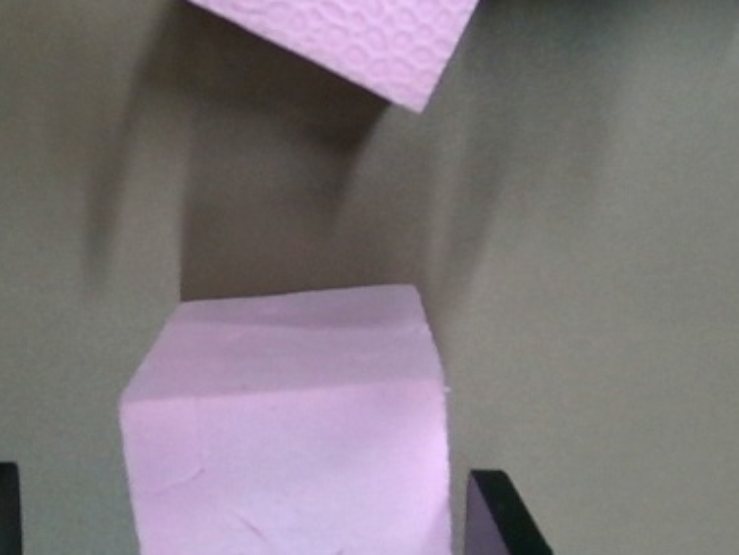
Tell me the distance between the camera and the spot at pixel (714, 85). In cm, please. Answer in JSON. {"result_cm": 19.2}
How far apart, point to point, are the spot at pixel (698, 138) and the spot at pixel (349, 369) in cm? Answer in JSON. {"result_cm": 10.9}
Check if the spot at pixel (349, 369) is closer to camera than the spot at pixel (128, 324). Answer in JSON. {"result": true}
